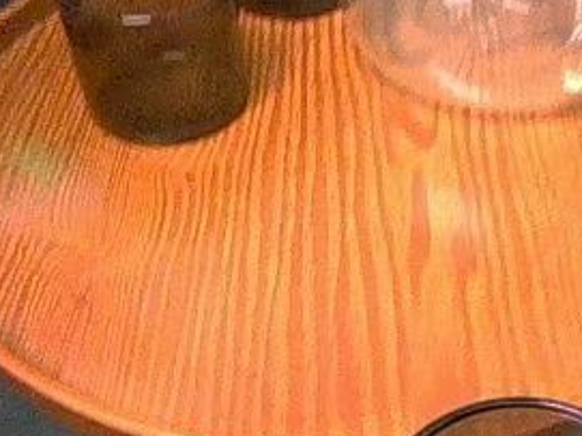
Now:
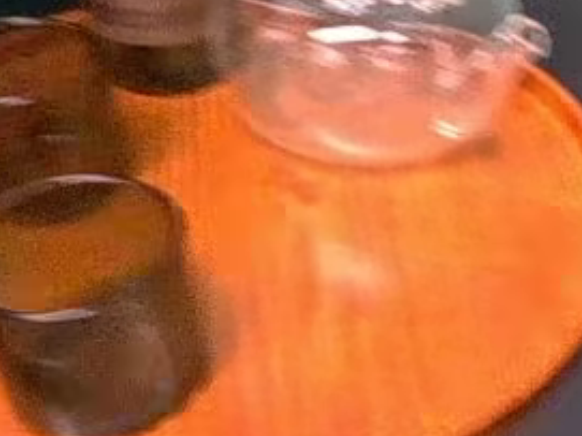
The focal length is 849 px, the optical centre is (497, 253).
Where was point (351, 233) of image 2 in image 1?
[464, 182]
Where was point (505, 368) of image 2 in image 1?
out of view
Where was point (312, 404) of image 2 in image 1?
[416, 360]
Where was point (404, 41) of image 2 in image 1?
out of view
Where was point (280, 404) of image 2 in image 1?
[384, 356]
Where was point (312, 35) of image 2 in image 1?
out of view
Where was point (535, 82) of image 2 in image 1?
out of view
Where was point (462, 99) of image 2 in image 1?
out of view
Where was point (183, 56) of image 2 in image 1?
out of view
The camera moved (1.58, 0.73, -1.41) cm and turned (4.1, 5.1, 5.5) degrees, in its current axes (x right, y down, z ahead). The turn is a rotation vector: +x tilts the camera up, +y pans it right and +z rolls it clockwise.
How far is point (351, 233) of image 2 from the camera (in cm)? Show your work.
In image 1: (464, 182)
Lens distortion: small
With the camera's turn undone = (464, 182) rotated by (-4.1, -5.1, -5.5) degrees = (384, 250)
Disparity in x = 384 - 351 = 33 px
Pixels from centre = 384 - 497 = -113 px
Depth = (focal length * move right - pixels from centre * move ahead) / disparity = (849 * 1.58 - (-113) * (-1.41)) / 33 = (1341.42 - 159.33) / 33 = 1182.09 / 33 = 35.8 cm
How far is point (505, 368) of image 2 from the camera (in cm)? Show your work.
In image 1: out of view, so can't triangulate
Estimated depth: about 30.3 cm
